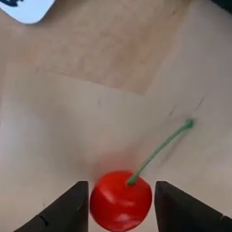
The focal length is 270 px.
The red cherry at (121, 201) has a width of 1 in.
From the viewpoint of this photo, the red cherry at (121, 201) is 4 in away.
